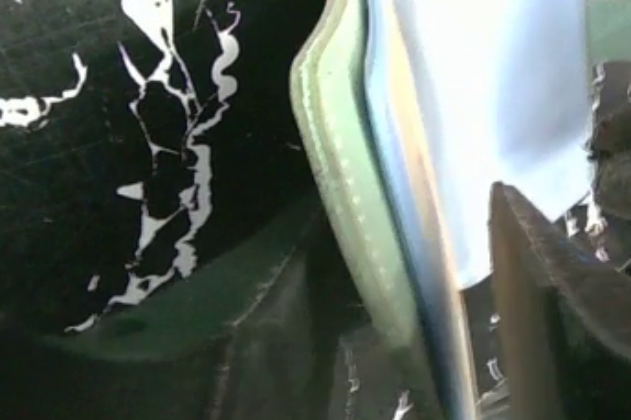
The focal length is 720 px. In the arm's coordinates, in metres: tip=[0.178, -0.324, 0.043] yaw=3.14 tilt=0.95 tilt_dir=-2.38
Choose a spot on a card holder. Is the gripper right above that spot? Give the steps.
Card holder: pixel (477, 63)
Where the gripper would land: (415, 199)
Error right in the picture ~ 0.035 m
Error up in the picture ~ 0.022 m
Picture right, in the arm's axes = (cos(yaw), sin(yaw)) = (cos(3.14), sin(3.14)) = (-1.000, 0.002)
Picture up, in the arm's axes = (-sin(yaw), cos(yaw)) = (-0.002, -1.000)
Move = error right * picture right + error up * picture up = 0.035 * (-1.000, 0.002) + 0.022 * (-0.002, -1.000) = (-0.035, -0.022) m
Goal = tip + move = (0.178, -0.324) + (-0.035, -0.022) = (0.143, -0.346) m
Distance to move = sqrt((-0.035)**2 + (-0.022)**2) = 0.041 m
Lined up (within 0.02 m)? 0.041 >= 0.02, so no
